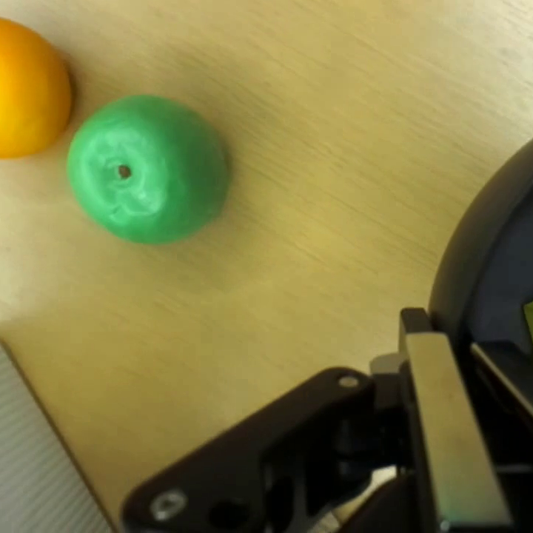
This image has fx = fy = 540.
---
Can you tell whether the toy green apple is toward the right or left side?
left

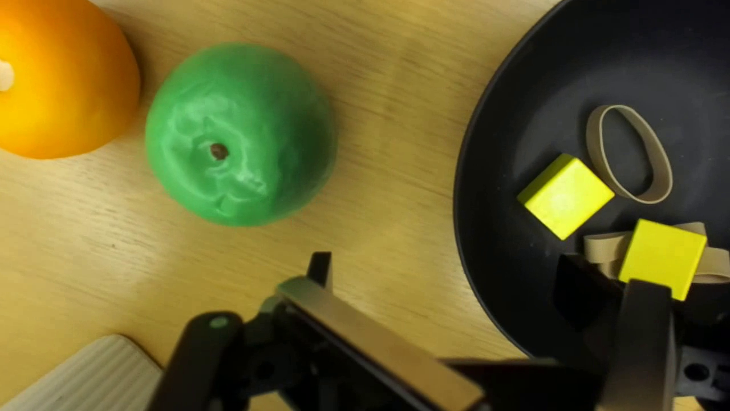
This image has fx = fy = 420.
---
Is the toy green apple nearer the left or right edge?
left

